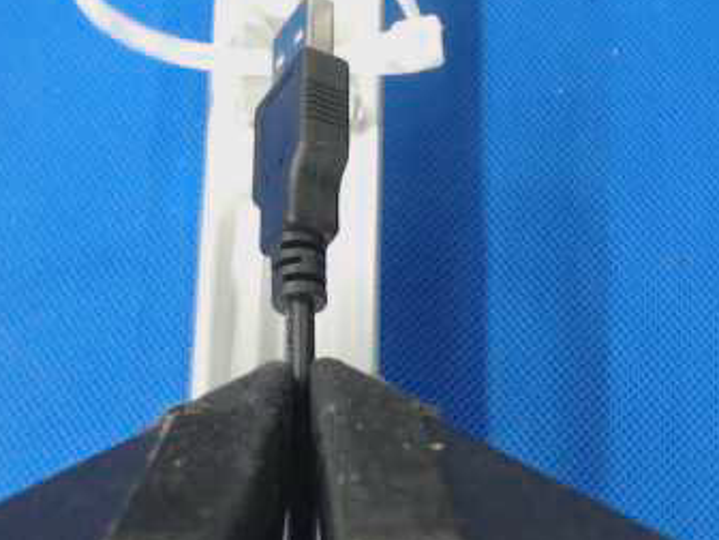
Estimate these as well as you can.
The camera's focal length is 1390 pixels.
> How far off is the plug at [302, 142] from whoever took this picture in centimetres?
Roughly 15.3 centimeters.
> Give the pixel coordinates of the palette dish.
This photo doesn't show any palette dish.
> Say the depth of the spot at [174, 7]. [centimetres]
Around 27.2 centimeters.
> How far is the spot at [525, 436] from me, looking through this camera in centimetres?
The spot at [525, 436] sits about 24.1 centimeters away.
